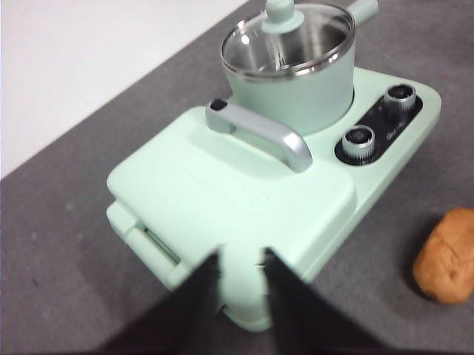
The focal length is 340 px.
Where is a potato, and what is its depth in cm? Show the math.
Pixel: (446, 255)
Endpoints: (442, 217), (442, 302)
Apparent span = 302 - 217 = 85 px
Physical span ≈ 7.4 cm
Distance = focal length × physical span / apparent span = 340 × 7.4 / 85 = 29.6 cm
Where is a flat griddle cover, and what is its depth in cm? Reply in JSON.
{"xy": [223, 200], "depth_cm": 33.3}
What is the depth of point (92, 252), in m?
0.448
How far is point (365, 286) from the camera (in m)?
0.331
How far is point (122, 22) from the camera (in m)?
0.662
